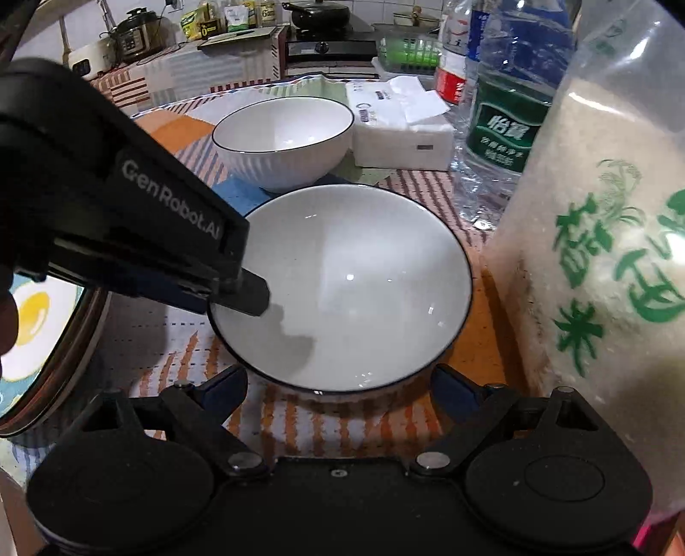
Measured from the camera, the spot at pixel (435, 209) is 25.6 centimeters away.
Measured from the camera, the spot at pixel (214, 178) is 29.2 centimeters away.
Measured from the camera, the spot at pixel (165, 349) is 18.0 centimeters away.
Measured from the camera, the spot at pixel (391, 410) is 15.9 centimeters away.
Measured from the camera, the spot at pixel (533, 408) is 7.8 centimeters away.
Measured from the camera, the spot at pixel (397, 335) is 15.3 centimeters away.
